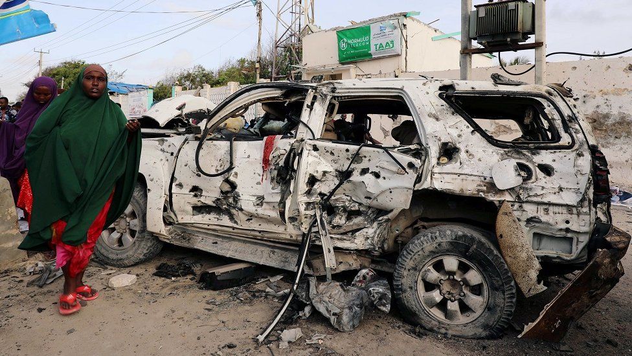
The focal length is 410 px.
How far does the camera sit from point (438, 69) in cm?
1880

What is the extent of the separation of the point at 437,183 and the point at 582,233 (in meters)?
0.92

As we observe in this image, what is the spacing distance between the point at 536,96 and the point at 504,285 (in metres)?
1.32

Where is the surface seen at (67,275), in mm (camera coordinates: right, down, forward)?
(-1953, 762, 3184)

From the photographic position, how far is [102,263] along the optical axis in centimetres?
426

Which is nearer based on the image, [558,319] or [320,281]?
[558,319]

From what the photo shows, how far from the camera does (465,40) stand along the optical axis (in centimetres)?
593

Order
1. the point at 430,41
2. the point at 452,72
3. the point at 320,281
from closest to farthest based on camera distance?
1. the point at 320,281
2. the point at 452,72
3. the point at 430,41

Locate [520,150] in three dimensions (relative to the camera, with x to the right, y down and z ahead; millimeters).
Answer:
(1372, -182, 2717)

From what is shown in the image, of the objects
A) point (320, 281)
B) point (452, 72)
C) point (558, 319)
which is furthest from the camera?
point (452, 72)

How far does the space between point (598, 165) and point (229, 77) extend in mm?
25762

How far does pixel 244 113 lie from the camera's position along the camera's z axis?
4.26m

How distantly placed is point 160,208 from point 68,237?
0.97m

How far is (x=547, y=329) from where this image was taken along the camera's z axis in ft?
7.86

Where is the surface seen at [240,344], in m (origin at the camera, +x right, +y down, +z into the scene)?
(-0.50, 1.10, 2.69)

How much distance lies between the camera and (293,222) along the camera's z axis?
3.29 meters

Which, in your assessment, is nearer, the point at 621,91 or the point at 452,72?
the point at 621,91

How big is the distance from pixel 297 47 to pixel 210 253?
19242 millimetres

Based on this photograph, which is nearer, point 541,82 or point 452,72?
point 541,82

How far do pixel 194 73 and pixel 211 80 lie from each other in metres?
2.19

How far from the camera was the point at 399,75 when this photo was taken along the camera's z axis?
15.6 m

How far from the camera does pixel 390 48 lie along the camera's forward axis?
16.0 m

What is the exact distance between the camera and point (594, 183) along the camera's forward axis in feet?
8.38
